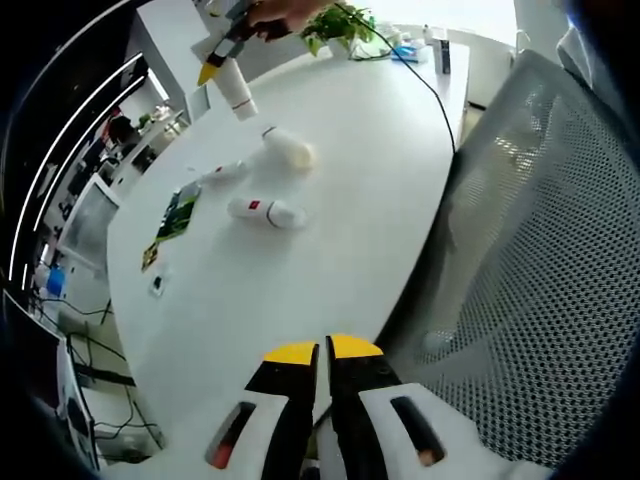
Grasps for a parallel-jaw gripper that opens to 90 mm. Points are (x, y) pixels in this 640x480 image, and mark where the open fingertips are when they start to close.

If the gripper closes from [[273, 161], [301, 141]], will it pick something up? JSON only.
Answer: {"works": true}

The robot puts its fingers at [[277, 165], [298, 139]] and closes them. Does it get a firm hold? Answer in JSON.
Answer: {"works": true}

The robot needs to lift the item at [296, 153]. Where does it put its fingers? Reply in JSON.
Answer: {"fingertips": [[268, 163], [304, 138]]}

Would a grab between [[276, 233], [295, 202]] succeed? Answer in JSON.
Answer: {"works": true}

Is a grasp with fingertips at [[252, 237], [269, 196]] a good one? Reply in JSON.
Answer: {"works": true}

